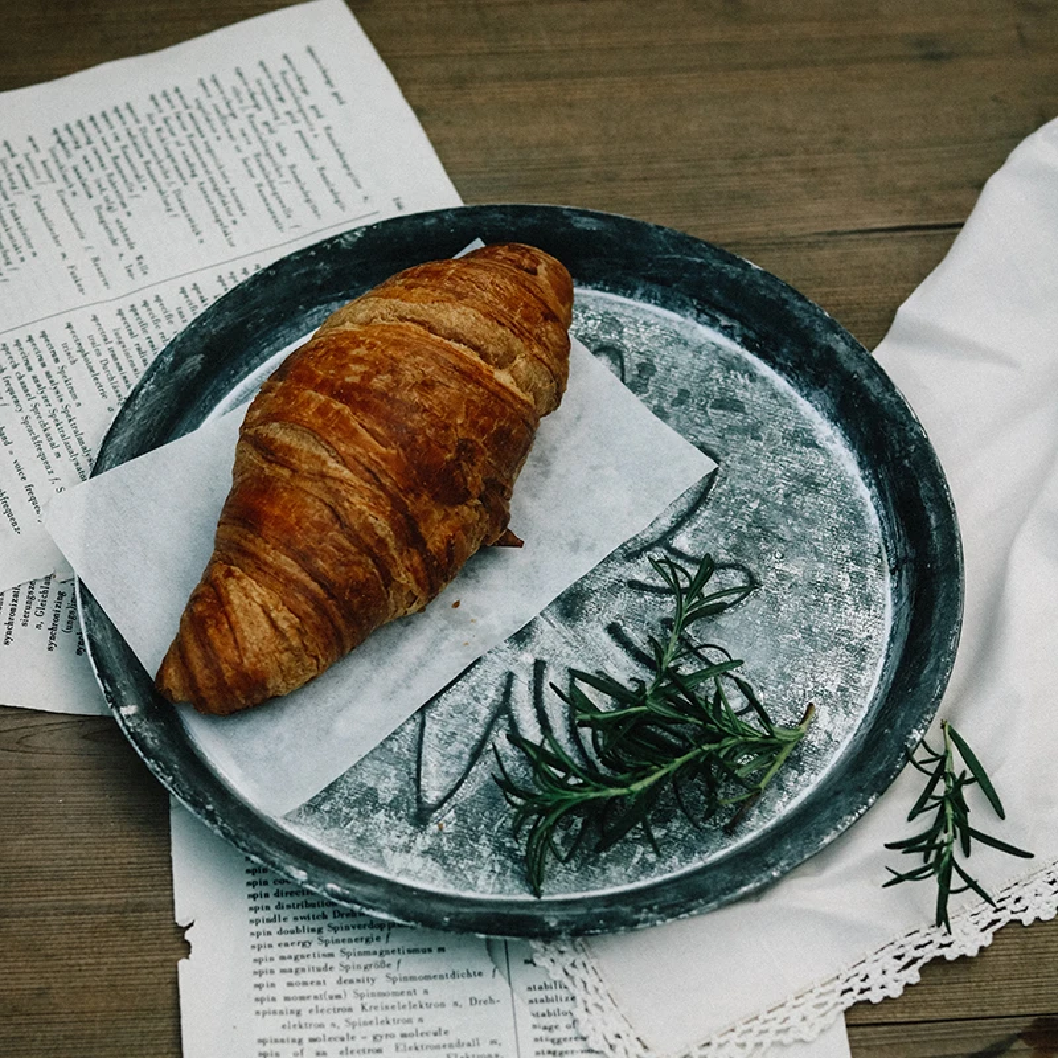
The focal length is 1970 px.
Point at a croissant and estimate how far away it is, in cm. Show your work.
Position in the image: (374, 470)
Edge pixels: (196, 704), (541, 251)
Apparent size = √((541 - 196)² + (704 - 251)²) = 569 px
Real size ≈ 18.0 cm
Distance from the camera = focal length × real size / apparent size = 1970 × 18.0 / 569 = 62.3 cm
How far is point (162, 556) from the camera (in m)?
0.657
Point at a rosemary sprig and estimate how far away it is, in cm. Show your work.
Position in the image: (651, 739)
Edge pixels: (527, 851), (751, 589)
Apparent size = √((751 - 527)² + (851 - 589)²) = 345 px
Real size ≈ 10.7 cm
Distance from the camera = focal length × real size / apparent size = 1970 × 10.7 / 345 = 61.1 cm
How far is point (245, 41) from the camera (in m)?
0.825
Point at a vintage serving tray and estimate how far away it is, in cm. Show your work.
Position in the image: (761, 517)
Edge pixels: (152, 762), (933, 451)
Apparent size = √((933 - 152)² + (762 - 451)²) = 841 px
Real size ≈ 28.2 cm
Distance from the camera = focal length × real size / apparent size = 1970 × 28.2 / 841 = 66.1 cm
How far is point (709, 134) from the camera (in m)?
0.808
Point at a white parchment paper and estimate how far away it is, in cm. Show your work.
Position in the image: (405, 655)
Edge pixels: (124, 634), (712, 464)
Apparent size = √((712 - 124)² + (634 - 464)²) = 612 px
Real size ≈ 20.5 cm
Distance from the camera = focal length × real size / apparent size = 1970 × 20.5 / 612 = 66.0 cm
